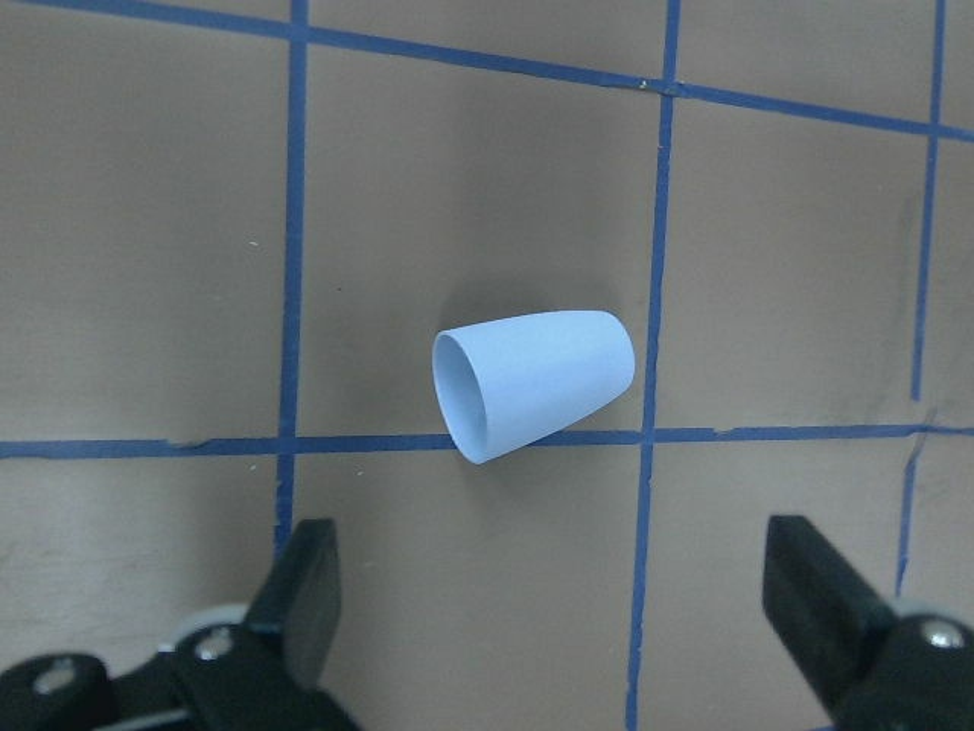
Looking down the gripper's axis, the fingertips are behind the cup at pixel column 515, row 379 by 224 mm.
For the fingers to line up with the cup at pixel column 515, row 379, the hand should shift 8 mm to the left.
